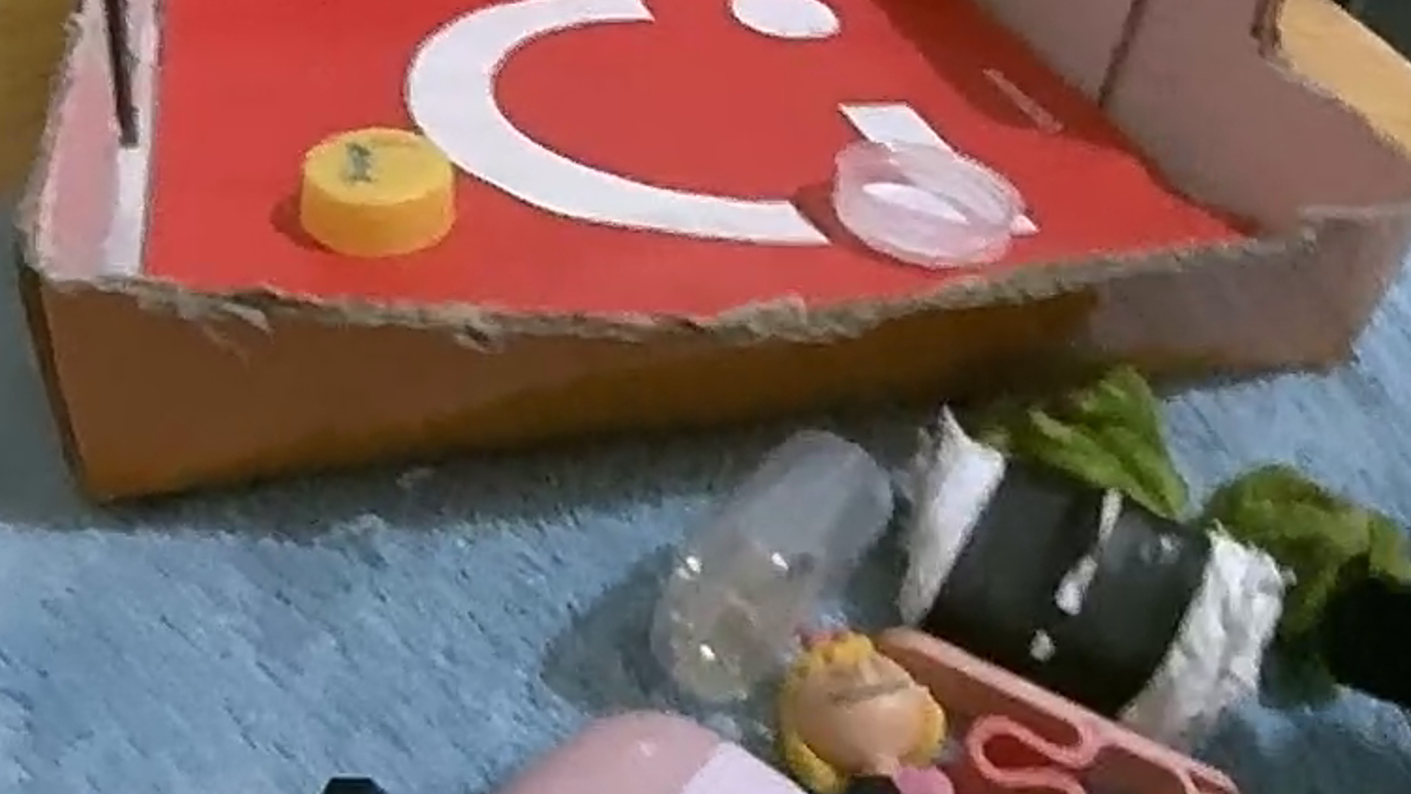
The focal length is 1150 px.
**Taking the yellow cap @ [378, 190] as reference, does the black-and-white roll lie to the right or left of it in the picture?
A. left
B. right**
B. right

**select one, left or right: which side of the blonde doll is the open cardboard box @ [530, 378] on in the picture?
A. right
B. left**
B. left

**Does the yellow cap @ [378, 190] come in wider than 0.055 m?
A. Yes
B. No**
B. No

